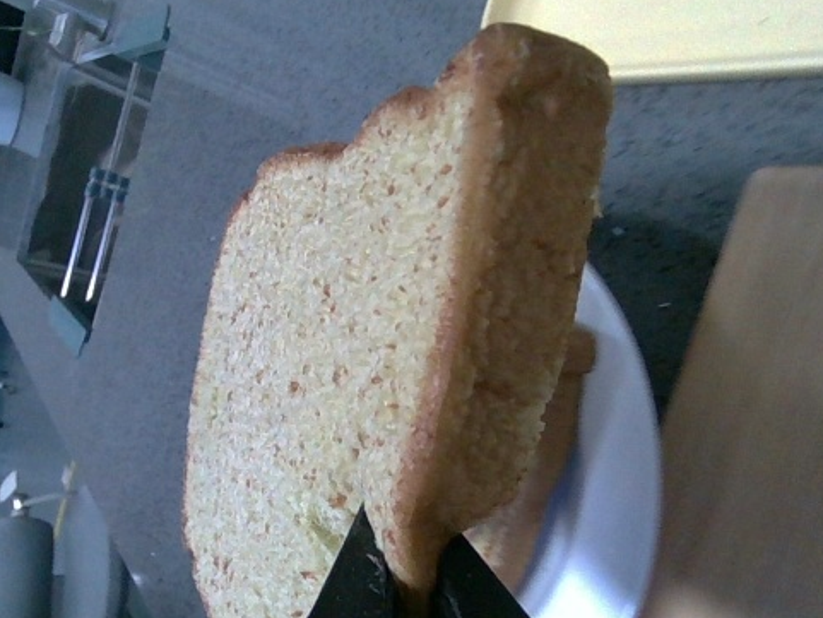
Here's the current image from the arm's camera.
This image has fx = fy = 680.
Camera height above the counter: 195 millimetres
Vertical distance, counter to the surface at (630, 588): 23 millimetres
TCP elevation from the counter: 129 millimetres
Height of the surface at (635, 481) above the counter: 23 millimetres
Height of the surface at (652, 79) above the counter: 0 millimetres
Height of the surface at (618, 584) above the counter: 23 millimetres
